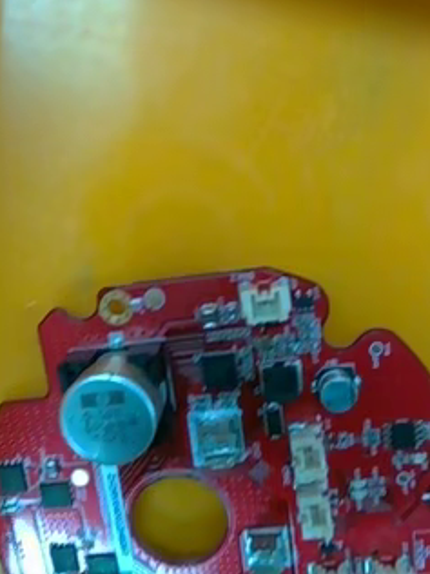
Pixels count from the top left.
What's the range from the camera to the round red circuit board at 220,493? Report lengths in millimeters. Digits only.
129
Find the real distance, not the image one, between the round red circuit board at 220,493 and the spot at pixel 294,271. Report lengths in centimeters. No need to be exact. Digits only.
4
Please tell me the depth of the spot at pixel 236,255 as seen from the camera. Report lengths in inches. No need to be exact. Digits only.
5
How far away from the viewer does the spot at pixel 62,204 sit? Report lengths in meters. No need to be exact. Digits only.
0.13
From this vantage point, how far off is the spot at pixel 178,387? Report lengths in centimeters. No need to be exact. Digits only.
13
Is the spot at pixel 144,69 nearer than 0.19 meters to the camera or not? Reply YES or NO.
YES
